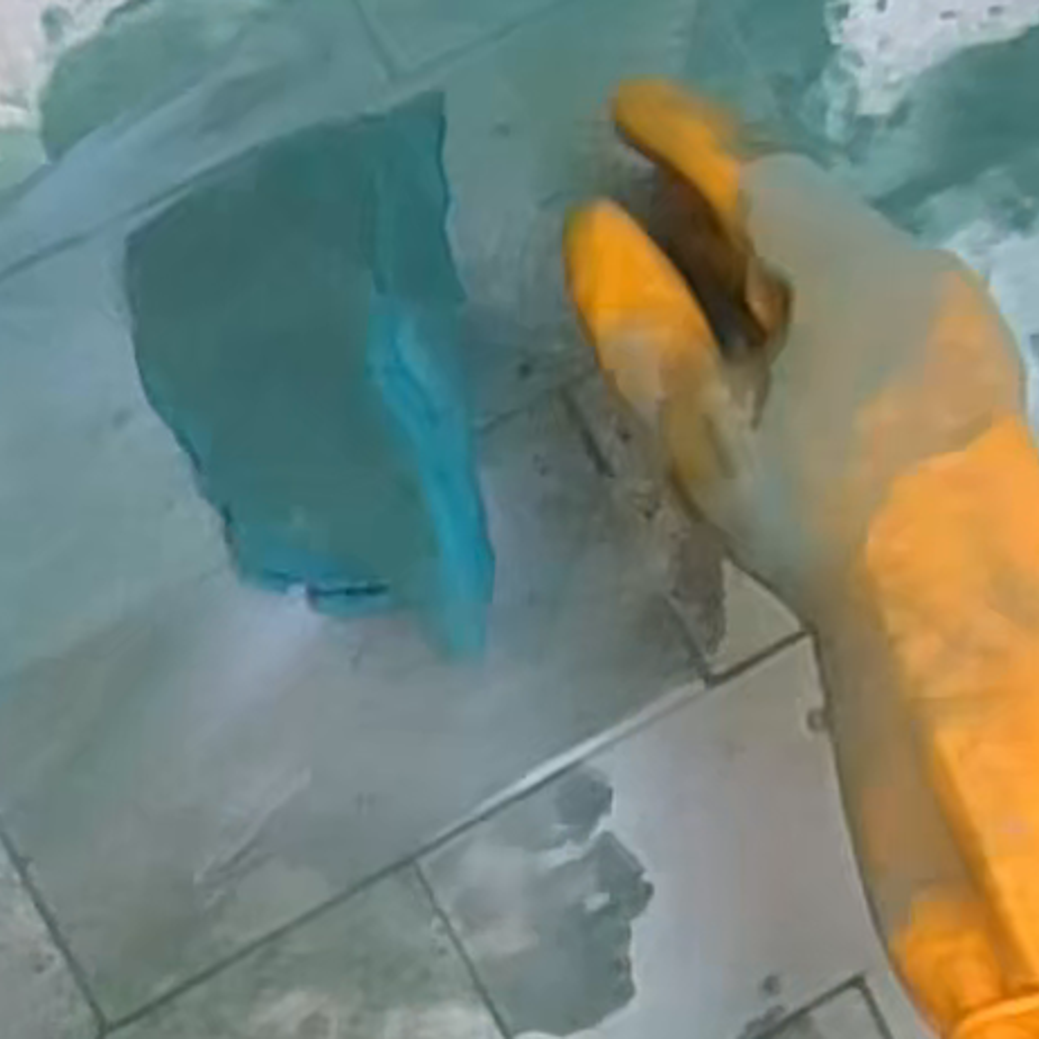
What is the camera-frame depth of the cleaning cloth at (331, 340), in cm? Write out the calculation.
Edges: (398, 105), (459, 652)
Real span parallel to the image plane: about 14.5 cm
Span in pixels = sqrt((459 - 398)^2 + (652 - 105)^2) = 550 px
Focal length: about 1650 px
Depth = focal length * real span / span in pixels = 1650 * 14.5 / 550 = 43.5 cm
